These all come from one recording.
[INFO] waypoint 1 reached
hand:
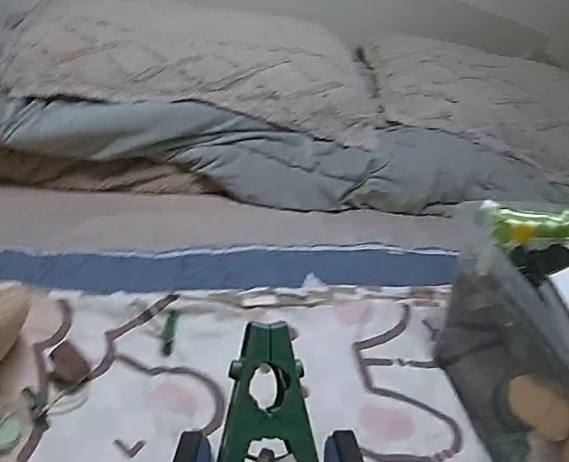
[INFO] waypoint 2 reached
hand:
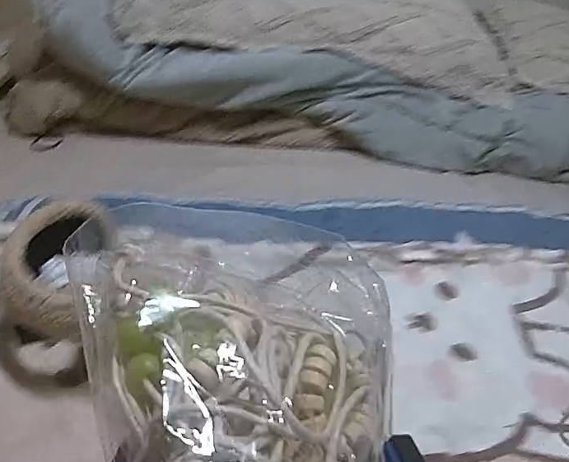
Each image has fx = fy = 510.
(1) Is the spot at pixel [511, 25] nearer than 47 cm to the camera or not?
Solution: No.
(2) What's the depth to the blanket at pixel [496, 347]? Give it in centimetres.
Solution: 45.9 cm.
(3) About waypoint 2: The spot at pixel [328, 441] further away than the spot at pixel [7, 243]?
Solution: No.
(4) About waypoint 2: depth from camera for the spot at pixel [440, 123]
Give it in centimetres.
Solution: 78.2 cm.
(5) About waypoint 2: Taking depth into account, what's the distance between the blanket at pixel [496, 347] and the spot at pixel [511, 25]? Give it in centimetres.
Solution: 78.4 cm.
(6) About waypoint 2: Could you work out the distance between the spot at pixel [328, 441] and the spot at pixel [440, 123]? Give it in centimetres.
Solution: 76.1 cm.
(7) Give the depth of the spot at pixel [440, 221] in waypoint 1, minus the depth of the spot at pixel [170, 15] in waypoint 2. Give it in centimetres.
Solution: 20.4 cm.
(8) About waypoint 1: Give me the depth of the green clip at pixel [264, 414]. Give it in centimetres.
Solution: 11.1 cm.
